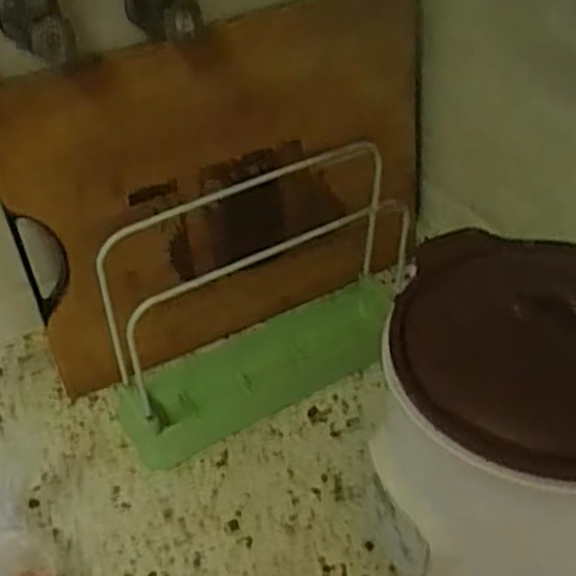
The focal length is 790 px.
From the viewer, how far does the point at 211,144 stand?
68.9 cm

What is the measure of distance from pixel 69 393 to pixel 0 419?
67 millimetres

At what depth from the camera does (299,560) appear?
596mm

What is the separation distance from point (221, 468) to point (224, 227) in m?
0.210

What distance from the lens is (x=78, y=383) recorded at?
726 mm

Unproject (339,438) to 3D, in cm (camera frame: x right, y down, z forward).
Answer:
(4.4, 13.0, 68.2)

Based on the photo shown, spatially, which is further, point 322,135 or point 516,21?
point 322,135

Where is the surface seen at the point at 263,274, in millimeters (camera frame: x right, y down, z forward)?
(-24, -14, 770)

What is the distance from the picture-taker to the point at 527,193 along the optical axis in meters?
0.664

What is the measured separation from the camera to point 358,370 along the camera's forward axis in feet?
2.427

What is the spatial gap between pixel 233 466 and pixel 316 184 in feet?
0.843

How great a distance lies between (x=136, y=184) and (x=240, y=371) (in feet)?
0.631

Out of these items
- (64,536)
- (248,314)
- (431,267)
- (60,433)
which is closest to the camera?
(431,267)

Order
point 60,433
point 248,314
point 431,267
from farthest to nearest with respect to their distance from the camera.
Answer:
point 248,314, point 60,433, point 431,267

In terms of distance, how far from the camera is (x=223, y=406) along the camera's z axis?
0.699 m

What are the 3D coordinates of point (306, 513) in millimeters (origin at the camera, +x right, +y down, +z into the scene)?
(14, 180, 630)

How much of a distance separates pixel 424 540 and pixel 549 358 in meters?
0.143

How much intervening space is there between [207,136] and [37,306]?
21.5 centimetres

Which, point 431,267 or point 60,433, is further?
point 60,433

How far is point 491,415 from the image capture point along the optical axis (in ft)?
1.481

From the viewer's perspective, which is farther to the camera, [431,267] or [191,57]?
[191,57]

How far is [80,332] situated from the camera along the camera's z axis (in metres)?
0.709

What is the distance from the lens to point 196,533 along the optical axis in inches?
24.28
